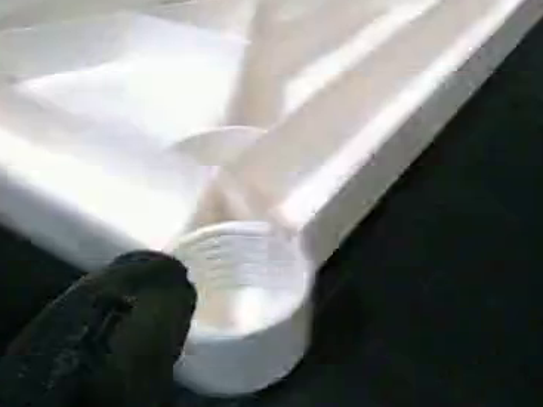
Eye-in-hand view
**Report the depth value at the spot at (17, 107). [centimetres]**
32.3 centimetres.

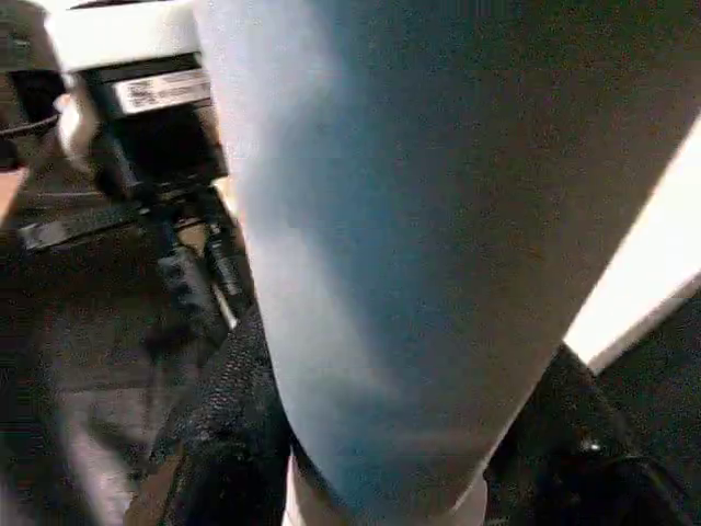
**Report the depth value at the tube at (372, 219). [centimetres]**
4.5 centimetres.

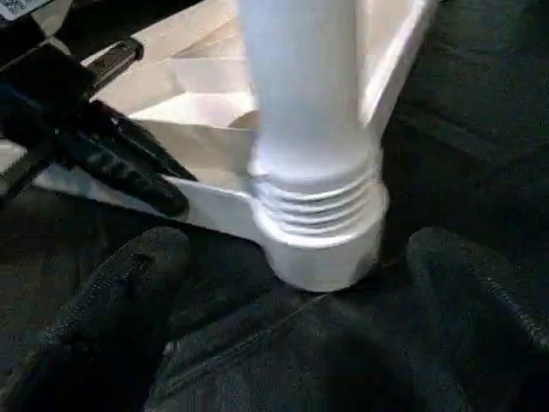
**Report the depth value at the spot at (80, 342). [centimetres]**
5.7 centimetres.

